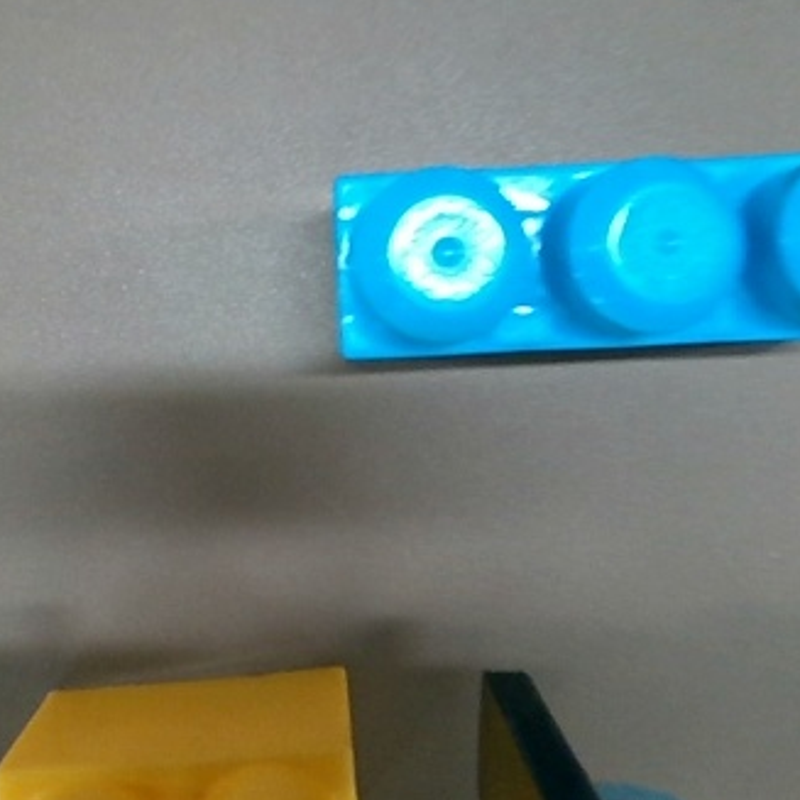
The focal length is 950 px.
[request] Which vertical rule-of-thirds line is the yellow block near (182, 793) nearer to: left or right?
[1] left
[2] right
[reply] 1
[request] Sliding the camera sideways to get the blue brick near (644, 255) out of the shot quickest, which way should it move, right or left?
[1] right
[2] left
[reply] 2
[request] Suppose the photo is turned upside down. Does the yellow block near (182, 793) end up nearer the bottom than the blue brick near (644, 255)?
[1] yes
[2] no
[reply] 2
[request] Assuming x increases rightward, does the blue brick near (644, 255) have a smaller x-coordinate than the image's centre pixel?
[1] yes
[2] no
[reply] 2
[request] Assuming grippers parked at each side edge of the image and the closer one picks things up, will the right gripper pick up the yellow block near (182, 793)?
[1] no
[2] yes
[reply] 1
